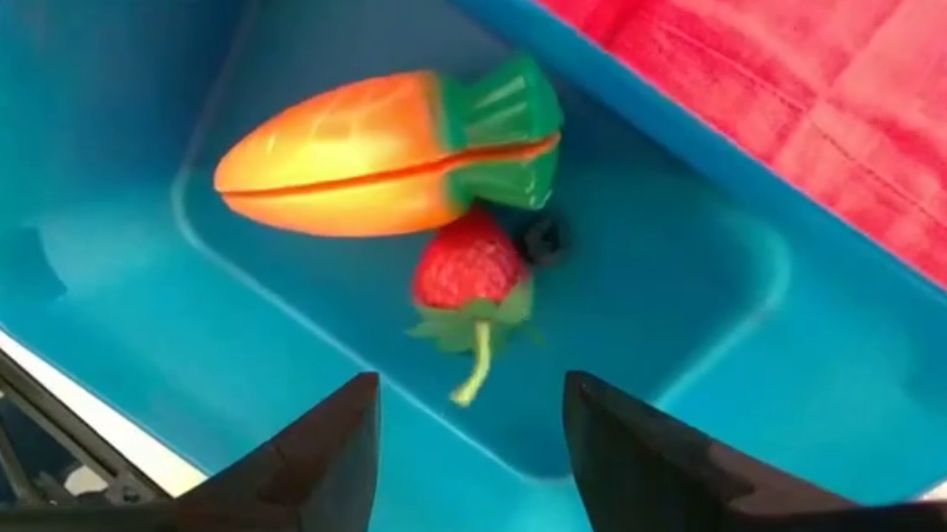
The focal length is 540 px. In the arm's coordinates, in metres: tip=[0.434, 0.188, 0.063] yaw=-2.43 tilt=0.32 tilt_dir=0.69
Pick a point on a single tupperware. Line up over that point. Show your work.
Single tupperware: at (100, 217)
Where the gripper would land: (512, 323)
Offset right in the image ~ -0.122 m
Offset up in the image ~ 0.023 m
Image right, in the arm's axes = (cos(yaw), sin(yaw)) = (cos(-2.43), sin(-2.43)) = (-0.757, -0.653)
Image up, in the arm's axes = (-sin(yaw), cos(yaw)) = (0.653, -0.757)
Move = offset right * image right + offset up * image up = -0.122 * (-0.757, -0.653) + 0.023 * (0.653, -0.757) = (0.107, 0.062) m
Target = tip + move = (0.434, 0.188) + (0.107, 0.062) = (0.541, 0.250) m
Length of the move = sqrt(0.107**2 + 0.062**2) = 0.124 m
Lined up to begin with (within 0.02 m)? 0.124 >= 0.02, so no
